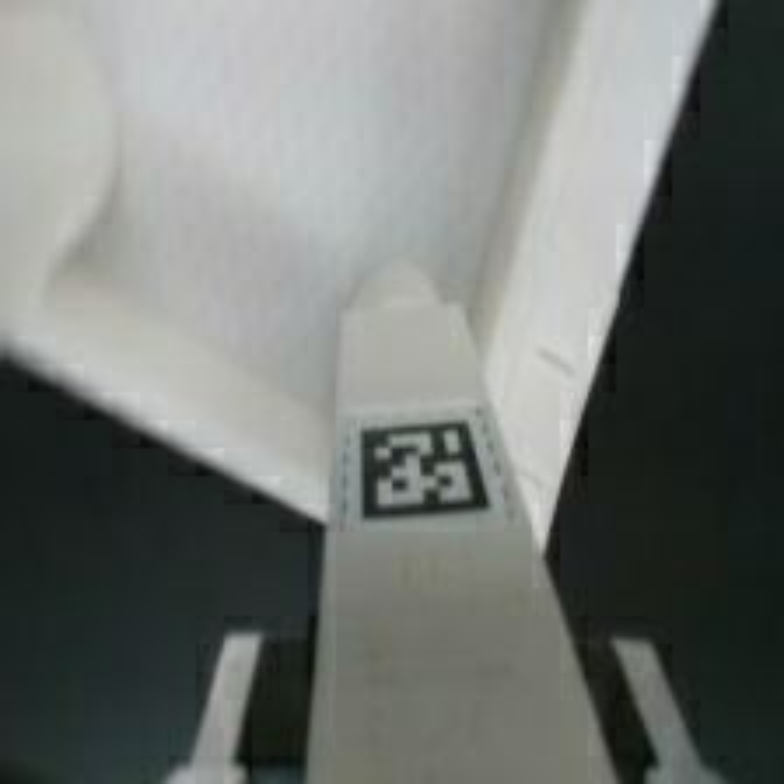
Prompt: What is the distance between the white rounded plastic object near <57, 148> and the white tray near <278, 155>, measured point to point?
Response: Roughly 0.055 meters

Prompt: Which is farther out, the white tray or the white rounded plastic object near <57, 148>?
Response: The white tray

